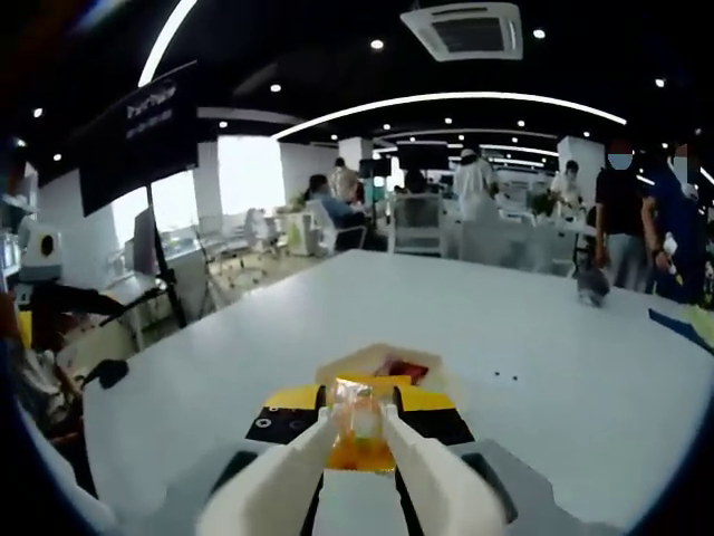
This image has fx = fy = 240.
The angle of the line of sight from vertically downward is 71 degrees.
